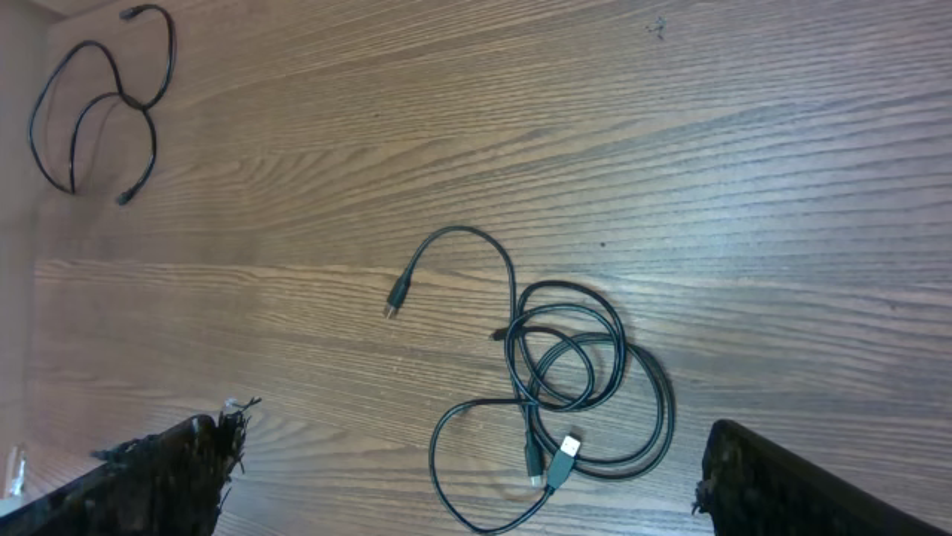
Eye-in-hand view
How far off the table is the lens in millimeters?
Approximately 381 mm.
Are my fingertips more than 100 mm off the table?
Yes.
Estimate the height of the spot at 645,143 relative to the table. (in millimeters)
Approximately 0 mm.
